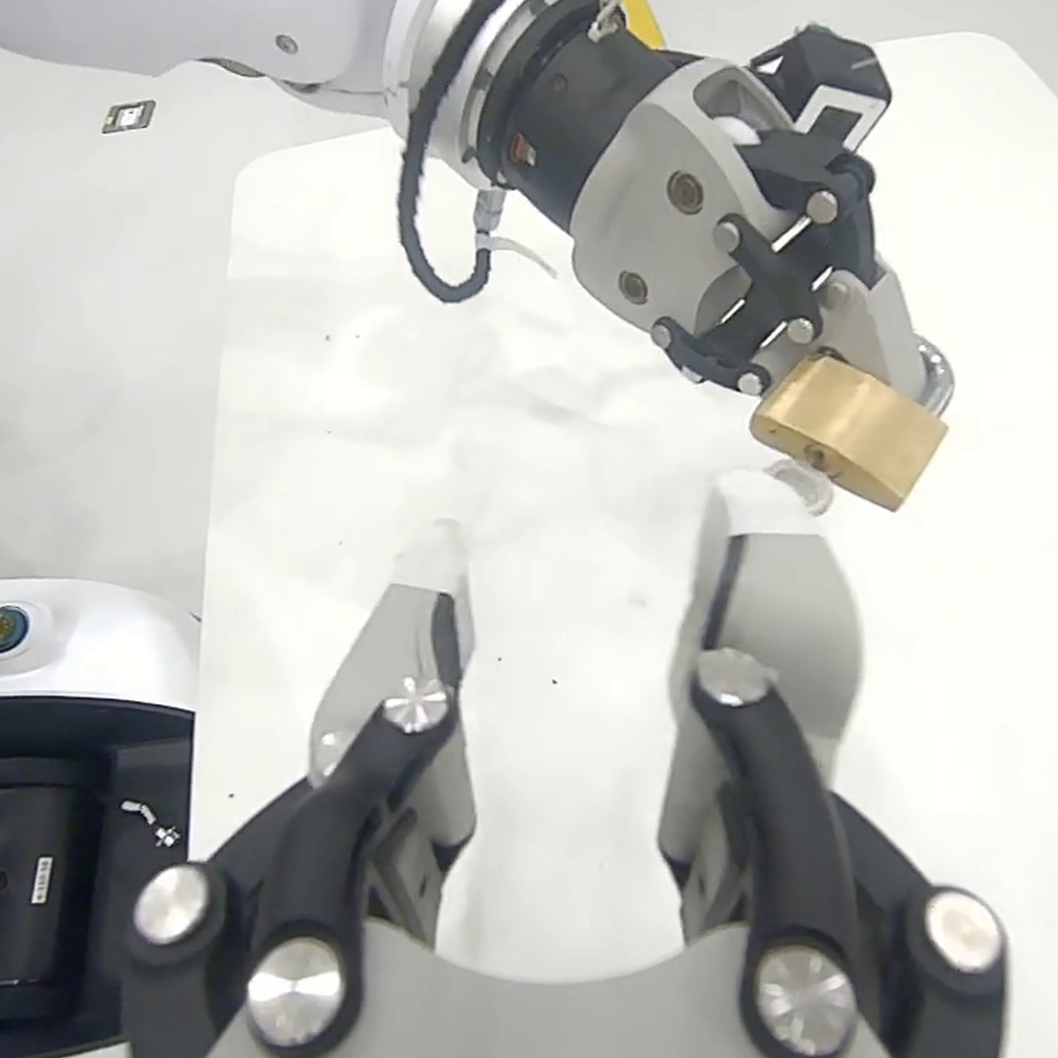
The longest measurement of the brass padlock near (830, 416) is around 2 in.
